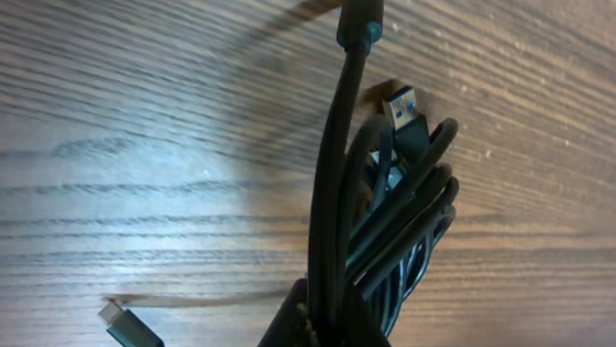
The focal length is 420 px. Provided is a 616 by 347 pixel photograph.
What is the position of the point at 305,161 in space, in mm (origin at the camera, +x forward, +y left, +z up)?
(165, 1, 5)

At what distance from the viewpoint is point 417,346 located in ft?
0.876

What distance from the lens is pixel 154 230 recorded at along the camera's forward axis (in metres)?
0.170

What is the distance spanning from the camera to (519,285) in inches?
9.91

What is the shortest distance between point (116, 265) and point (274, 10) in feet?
0.401

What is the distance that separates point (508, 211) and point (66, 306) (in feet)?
0.691

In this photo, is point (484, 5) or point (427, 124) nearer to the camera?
point (484, 5)

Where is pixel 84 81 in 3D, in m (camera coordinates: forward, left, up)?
(0.131, 0.069, 0.029)

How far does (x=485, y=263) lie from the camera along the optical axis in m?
0.231

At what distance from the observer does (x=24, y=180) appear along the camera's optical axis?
14.7 cm

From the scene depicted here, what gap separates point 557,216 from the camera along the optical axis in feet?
0.721

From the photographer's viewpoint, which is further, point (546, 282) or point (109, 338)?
point (546, 282)

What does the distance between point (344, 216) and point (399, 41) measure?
3.17 inches

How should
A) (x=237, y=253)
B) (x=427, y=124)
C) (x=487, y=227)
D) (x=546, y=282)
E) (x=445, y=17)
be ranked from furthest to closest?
1. (x=546, y=282)
2. (x=487, y=227)
3. (x=237, y=253)
4. (x=427, y=124)
5. (x=445, y=17)

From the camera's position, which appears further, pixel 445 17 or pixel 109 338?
pixel 109 338

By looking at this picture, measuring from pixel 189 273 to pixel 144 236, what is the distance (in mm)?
29

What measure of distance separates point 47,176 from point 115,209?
2.5 cm

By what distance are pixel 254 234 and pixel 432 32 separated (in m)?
0.109

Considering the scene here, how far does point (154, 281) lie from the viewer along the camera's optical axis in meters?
0.187

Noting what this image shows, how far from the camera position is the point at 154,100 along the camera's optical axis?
0.139 m

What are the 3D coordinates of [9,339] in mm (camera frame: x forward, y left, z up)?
(190, 129, -72)

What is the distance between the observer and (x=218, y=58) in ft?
0.441

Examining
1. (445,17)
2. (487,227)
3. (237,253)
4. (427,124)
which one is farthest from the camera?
(487,227)
